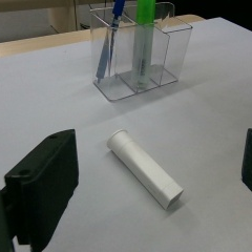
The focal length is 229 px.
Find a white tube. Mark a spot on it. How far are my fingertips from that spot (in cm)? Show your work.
Where the fingertips would meet: at (162, 141), depth ≈ 11.4 cm
White tube: at (146, 169), depth ≈ 21.3 cm
Forward = object depth − fingertip depth = 21.3 − 11.4 = 9.9 cm
Right of the fingertips ≈ -0.6 cm
Down from the fingertips ≈ 3.3 cm
Straight-line distance = √(forward² + right² + down²) = √(9.9² + (-0.6)² + 3.3²) = 10.5 cm
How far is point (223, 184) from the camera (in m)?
0.235
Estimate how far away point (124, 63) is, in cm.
27.9
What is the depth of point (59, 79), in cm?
33.8
